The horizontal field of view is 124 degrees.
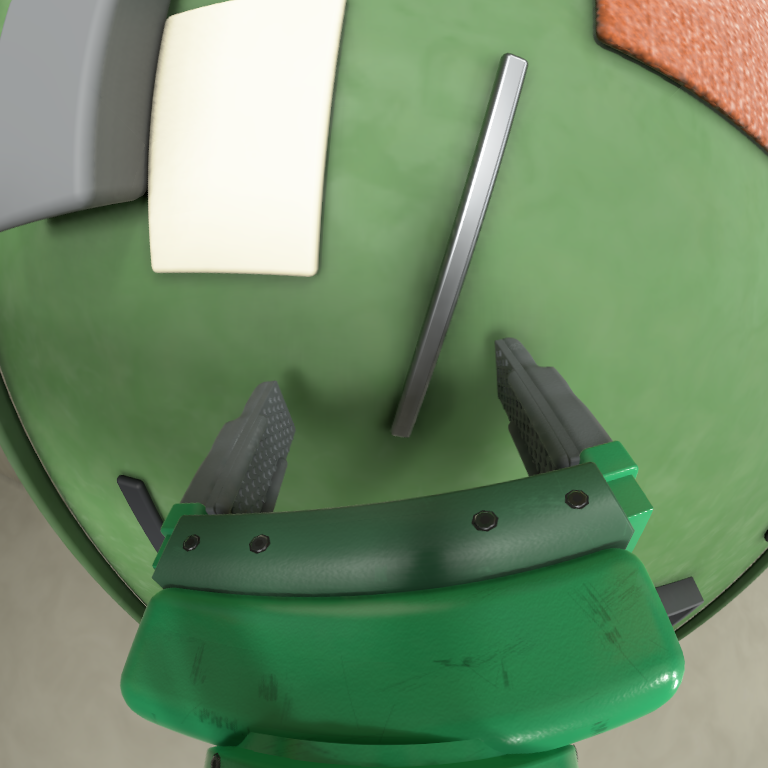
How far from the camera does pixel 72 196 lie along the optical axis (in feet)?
0.29

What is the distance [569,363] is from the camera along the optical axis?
174 mm

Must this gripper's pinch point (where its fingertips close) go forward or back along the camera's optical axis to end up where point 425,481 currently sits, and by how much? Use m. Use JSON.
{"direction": "forward", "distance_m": 0.066}

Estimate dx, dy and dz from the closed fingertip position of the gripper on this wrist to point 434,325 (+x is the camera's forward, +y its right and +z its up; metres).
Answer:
(0.005, 0.021, 0.028)

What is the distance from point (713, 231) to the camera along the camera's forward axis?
12.7 cm

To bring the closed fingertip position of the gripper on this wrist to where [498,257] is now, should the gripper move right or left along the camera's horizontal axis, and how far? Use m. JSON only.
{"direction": "right", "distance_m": 0.050}

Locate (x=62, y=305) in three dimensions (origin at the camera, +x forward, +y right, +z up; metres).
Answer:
(0.162, -0.213, 0.052)

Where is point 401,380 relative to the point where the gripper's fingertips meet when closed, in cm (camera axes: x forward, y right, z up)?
(3.0, 0.7, 0.3)

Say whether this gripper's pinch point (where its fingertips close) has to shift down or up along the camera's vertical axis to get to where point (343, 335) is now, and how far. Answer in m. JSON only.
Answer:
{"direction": "up", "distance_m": 0.025}

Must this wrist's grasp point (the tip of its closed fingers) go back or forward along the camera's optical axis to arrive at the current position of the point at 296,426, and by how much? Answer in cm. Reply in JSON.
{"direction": "forward", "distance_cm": 4.7}

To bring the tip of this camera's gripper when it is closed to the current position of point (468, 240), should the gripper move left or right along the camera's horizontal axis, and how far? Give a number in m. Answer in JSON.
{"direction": "right", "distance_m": 0.034}

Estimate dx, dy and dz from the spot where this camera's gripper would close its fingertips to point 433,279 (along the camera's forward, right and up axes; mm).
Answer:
(2, 21, 49)

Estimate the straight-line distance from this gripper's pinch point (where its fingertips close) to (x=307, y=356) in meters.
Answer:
0.05

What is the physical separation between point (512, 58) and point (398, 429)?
190 mm

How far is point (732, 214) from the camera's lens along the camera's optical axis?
0.12 m

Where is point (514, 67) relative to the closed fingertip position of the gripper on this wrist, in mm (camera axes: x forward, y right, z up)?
(-56, 52, 132)

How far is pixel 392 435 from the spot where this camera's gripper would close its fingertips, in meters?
0.06

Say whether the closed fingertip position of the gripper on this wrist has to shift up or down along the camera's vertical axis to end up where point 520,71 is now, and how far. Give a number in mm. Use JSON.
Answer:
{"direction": "up", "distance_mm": 131}
